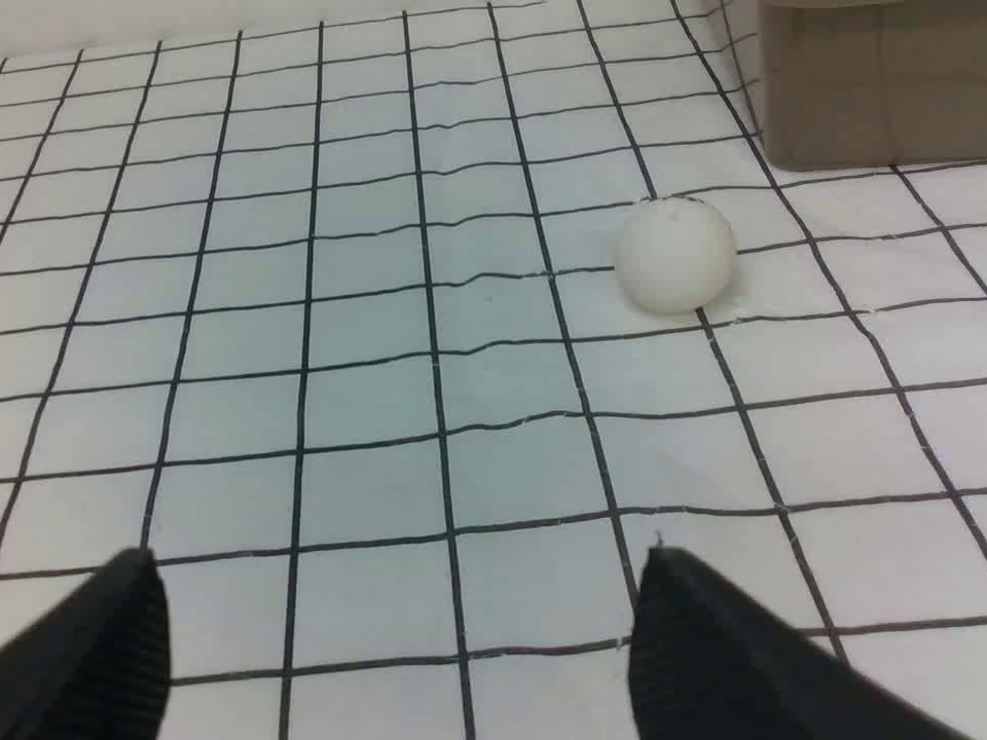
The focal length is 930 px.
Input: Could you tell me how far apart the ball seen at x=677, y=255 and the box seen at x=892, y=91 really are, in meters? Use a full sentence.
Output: The box seen at x=892, y=91 lies at a distance from the ball seen at x=677, y=255 of about 0.114 meters.
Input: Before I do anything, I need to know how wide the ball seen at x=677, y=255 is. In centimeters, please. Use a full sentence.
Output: A grasp on the ball seen at x=677, y=255 requires a jaw opening of about 4.0 centimeters.
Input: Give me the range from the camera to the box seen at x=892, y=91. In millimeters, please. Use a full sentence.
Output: The range from the camera to the box seen at x=892, y=91 is 343 millimeters.
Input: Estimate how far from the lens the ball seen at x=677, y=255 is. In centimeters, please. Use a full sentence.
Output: Along the camera's viewing axis, the ball seen at x=677, y=255 is 31.1 centimeters out.
